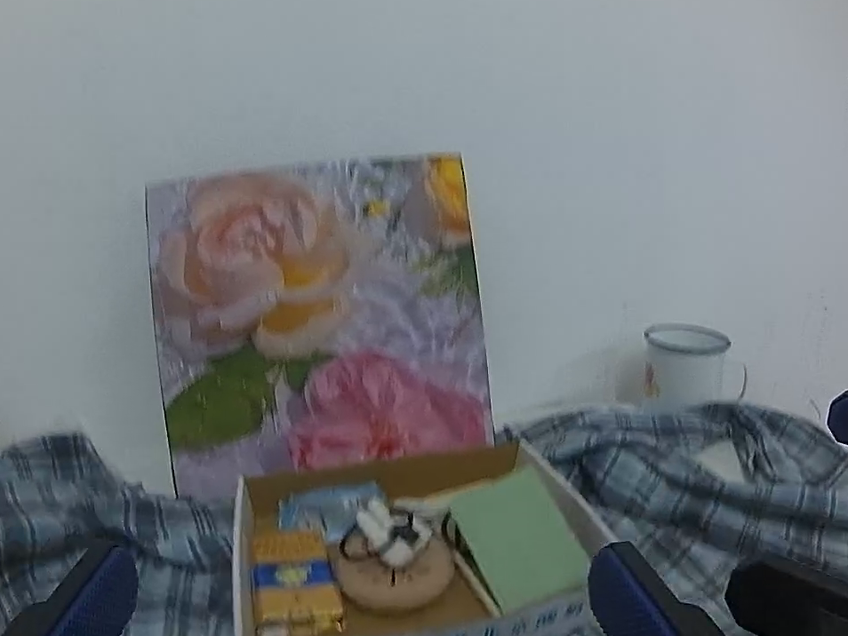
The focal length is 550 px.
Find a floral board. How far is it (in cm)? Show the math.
Position in the image: (318, 322)
Edges: (156, 342), (479, 304)
Size in the image = sqrt((479 - 156)^2 + (342 - 304)^2) = 325 px
Physical size ≈ 29.6 cm
Distance = focal length * physical size / size in the image = 550 * 29.6 / 325 = 50.1 cm
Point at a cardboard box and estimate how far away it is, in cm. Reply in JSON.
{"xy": [452, 627], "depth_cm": 26.7}
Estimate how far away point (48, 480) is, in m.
0.414
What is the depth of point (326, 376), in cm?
48.0
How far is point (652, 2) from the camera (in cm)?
51.4
